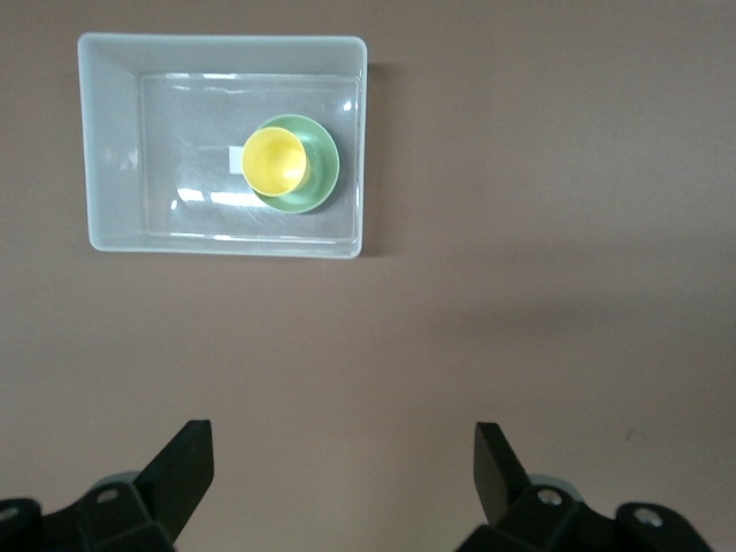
Homework: in the wrist camera image, how far above or below the gripper axis is the yellow cup? Roughly is fine.

up by 18 cm

Given the gripper's current pointing direction, how far ahead of the fingertips is the yellow cup? Roughly is fine.

37 cm

What is the lateral distance, with direction, from the gripper tips to the yellow cup? Roughly is fine.

left by 10 cm

